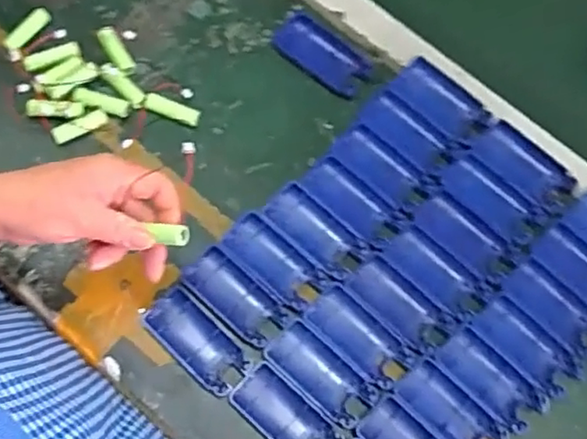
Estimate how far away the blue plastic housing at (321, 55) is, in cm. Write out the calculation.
Endpoints: (285, 19), (367, 80)
Physical span ≈ 9.9 cm
Span in the image = √((367 − 285)² + (80 − 19)²) = 102 px
Focal length ≈ 620 px
Depth = focal length × physical span ÷ span in the image = 620 × 9.9 ÷ 102 = 60.2 cm
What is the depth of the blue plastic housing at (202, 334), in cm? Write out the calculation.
Endpoints: (152, 304), (233, 386)
Physical span ≈ 9.6 cm
Span in the image = √((233 − 152)² + (386 − 304)²) = 115 px
Depth = focal length × physical span ÷ span in the image = 620 × 9.6 ÷ 115 = 51.8 cm
